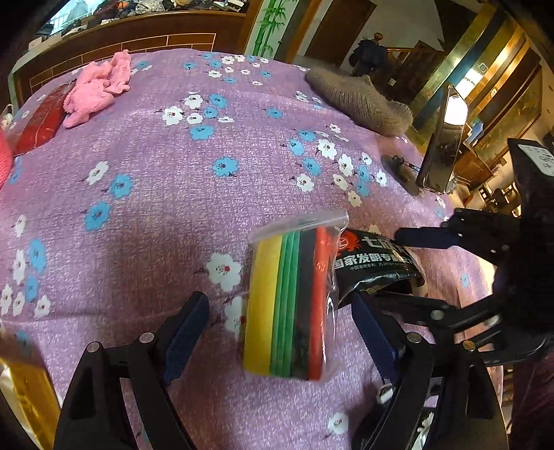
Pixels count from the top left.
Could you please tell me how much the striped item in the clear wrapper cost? I'm sorry, but I can't tell its price from the photo.
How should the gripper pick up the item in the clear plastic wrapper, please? Please close the jaws gently on its opposite sides, using only enough force to lift it without crushing it or tearing the wrapper.
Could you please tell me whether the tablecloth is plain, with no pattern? No, it isn't.
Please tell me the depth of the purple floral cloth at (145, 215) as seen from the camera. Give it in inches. Around 4.6 inches.
